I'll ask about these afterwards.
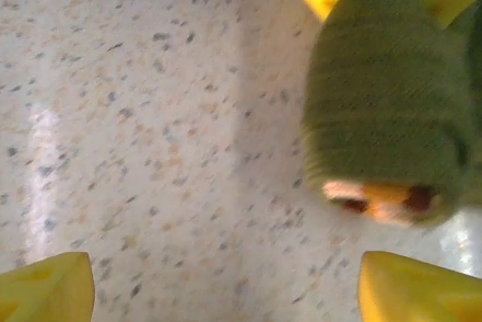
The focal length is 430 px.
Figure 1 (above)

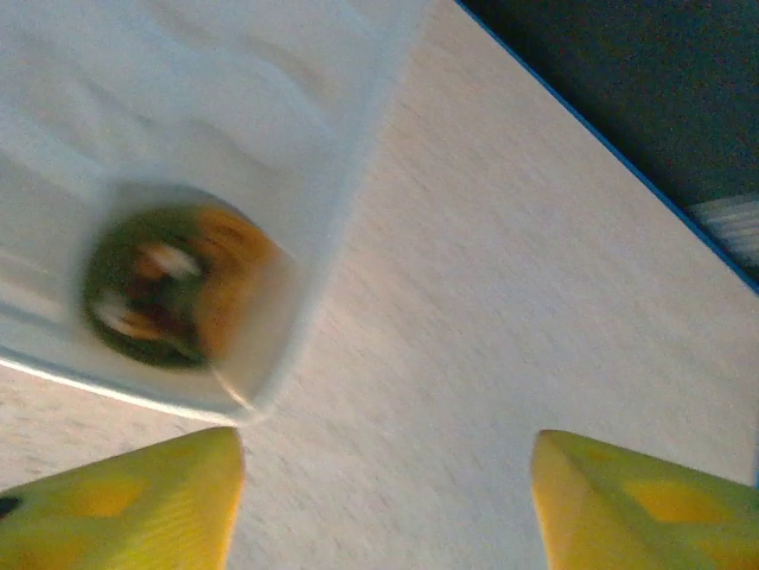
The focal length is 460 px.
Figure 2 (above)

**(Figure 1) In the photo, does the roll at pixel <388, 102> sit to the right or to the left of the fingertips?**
right

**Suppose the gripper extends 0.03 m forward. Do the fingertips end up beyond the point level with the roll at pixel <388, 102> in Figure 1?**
yes

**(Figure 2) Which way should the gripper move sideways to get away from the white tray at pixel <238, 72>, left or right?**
right

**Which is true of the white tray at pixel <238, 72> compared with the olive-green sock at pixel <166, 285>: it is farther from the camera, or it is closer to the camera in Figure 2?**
farther

